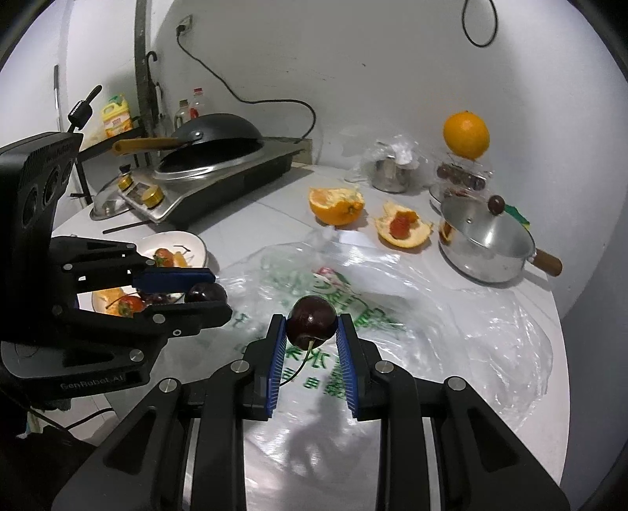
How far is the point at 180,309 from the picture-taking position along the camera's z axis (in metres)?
0.12

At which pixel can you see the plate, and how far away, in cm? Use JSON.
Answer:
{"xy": [196, 246], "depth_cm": 31.2}

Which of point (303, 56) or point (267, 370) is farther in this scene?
point (303, 56)

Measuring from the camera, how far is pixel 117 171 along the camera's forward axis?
930 mm

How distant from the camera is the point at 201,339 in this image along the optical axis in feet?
0.74

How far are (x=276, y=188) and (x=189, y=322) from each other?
0.46 m

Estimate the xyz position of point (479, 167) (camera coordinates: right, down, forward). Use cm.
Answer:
(31.2, -16.6, 34.7)

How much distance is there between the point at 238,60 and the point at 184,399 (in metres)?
0.88

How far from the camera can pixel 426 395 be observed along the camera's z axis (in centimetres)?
6.5

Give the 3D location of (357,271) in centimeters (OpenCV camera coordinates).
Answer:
(4.0, 1.3, 20.5)

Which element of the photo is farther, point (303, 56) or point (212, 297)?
point (303, 56)

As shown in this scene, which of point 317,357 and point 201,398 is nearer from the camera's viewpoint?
point 201,398

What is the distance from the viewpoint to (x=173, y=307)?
0.12m

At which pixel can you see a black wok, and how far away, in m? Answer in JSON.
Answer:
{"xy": [214, 147], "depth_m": 0.493}

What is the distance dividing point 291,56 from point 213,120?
0.29 m

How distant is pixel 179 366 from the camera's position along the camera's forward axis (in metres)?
0.20

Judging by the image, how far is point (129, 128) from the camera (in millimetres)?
762

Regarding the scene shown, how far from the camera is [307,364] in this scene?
0.688ft

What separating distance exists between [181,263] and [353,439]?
272mm
